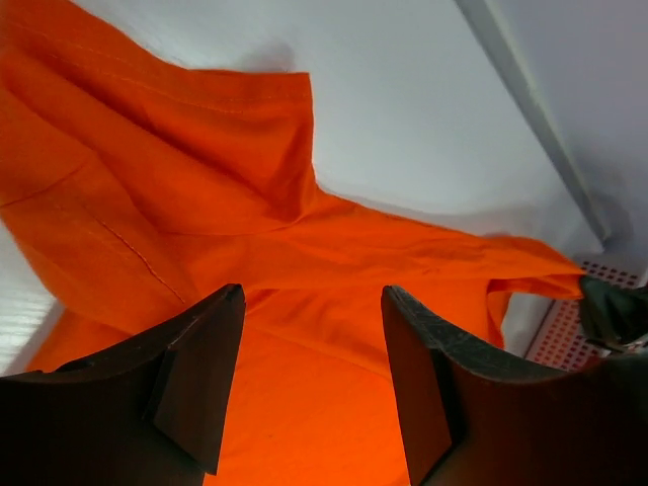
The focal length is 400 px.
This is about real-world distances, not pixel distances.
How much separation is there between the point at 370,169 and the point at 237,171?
0.111m

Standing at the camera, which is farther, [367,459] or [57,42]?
[367,459]

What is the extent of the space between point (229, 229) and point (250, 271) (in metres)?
0.029

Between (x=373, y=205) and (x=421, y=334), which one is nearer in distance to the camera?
(x=421, y=334)

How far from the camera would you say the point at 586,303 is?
1.495 feet

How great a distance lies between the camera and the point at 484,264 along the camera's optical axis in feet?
1.267

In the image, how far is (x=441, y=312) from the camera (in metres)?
0.430

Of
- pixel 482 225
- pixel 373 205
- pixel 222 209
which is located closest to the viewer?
pixel 222 209

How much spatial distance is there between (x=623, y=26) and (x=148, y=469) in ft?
1.334

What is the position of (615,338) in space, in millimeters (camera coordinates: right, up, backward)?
(328, -102, -446)

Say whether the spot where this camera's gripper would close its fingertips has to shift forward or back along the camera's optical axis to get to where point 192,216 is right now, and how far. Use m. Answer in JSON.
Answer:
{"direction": "forward", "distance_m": 0.042}

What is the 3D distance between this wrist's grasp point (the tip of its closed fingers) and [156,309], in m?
0.074

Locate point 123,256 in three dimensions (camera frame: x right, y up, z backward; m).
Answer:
(-0.083, -0.003, -0.160)

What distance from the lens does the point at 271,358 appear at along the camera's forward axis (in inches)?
11.27

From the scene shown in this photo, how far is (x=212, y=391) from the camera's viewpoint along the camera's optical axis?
0.109m

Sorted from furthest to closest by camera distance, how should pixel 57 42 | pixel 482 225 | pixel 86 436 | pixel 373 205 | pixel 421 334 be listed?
pixel 482 225 → pixel 373 205 → pixel 57 42 → pixel 421 334 → pixel 86 436

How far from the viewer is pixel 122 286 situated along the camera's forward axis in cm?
16.4

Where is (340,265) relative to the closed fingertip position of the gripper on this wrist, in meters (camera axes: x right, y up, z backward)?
(0.016, 0.004, -0.134)

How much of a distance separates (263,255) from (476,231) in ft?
0.887

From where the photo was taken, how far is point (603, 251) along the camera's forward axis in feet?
2.495

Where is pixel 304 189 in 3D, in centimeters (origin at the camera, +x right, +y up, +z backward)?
(-1.3, 3.4, -22.9)

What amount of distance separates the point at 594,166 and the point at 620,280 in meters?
0.182

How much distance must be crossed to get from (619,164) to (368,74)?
43.3 cm

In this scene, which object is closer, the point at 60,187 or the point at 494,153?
the point at 60,187

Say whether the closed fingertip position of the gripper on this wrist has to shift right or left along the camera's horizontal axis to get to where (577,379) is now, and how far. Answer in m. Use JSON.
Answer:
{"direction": "right", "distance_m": 0.031}

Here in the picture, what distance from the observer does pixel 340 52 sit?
0.237 m

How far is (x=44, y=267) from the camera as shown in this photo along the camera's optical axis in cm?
15.5
